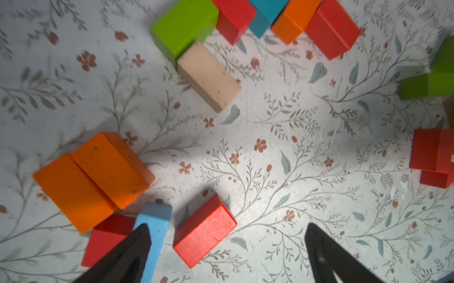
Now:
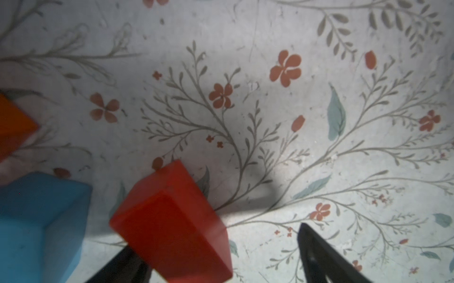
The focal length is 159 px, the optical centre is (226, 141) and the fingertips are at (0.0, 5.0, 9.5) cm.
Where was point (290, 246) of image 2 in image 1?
[276, 240]
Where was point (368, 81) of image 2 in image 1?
[296, 147]
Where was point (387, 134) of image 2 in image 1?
[311, 169]
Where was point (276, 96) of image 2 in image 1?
[257, 157]
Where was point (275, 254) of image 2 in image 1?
[269, 247]
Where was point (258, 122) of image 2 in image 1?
[251, 168]
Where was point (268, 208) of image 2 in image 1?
[261, 215]
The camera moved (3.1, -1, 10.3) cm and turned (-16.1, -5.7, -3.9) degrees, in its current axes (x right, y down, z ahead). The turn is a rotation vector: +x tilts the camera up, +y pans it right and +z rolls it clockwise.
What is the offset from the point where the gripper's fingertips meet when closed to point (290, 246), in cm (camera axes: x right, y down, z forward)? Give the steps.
In image 1: (276, 240)
Lens distortion: small
With the camera's turn undone = (276, 240) rotated by (16.1, 5.7, 3.9) degrees = (282, 191)
Shift in y = 191 - 246 = -55 px
Pixels from centre = 191 - 141 = 50 px
Depth = (focal length * move down - pixels from centre * move ahead) / shift = (159 * (-1) - 50 * 10.3) / (-55) = (-159 - 515) / (-55) = -674 / (-55) = 12.3 cm
Right of the camera: about 4.9 cm
Down from the camera: about 7.6 cm
Offset = (right, down, depth) - fingertips = (4.9, 7.6, 12.3) - (0.0, 5.0, 9.5) = (4.9, 2.6, 2.8) cm
Between the fingers? no
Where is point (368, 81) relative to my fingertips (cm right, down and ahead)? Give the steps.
In image 1: (296, 147)
Lens distortion: small
With the camera's turn undone = (296, 147) rotated by (16.1, 5.7, 3.9) degrees = (319, 106)
Shift in x = 319 - 368 = -49 px
Pixels from centre = 319 - 226 = 93 px
Depth = (focal length * move right - pixels from centre * move ahead) / shift = (159 * 3.1 - 93 * 10.3) / (-49) = (492.9 - 957.9) / (-49) = -465 / (-49) = 9.5 cm
Right of the camera: about 8.5 cm
Down from the camera: about -3.3 cm
Offset = (right, down, depth) - fingertips = (8.5, -3.3, 9.5) - (0.0, 5.0, 9.5) = (8.5, -8.3, 0.0) cm
Between the fingers? no
